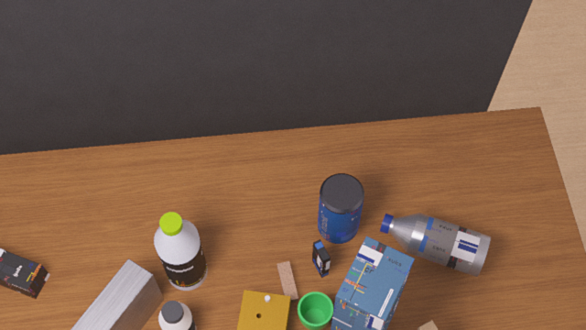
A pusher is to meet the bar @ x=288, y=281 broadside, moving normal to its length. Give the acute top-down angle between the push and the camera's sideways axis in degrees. 13
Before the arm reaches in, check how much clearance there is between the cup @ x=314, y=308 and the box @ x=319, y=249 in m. 0.040
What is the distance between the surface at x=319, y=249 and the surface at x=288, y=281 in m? 0.080
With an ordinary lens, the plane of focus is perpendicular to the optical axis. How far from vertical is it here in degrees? 61
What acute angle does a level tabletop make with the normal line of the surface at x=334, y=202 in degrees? 89
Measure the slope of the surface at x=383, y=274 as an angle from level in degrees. 0
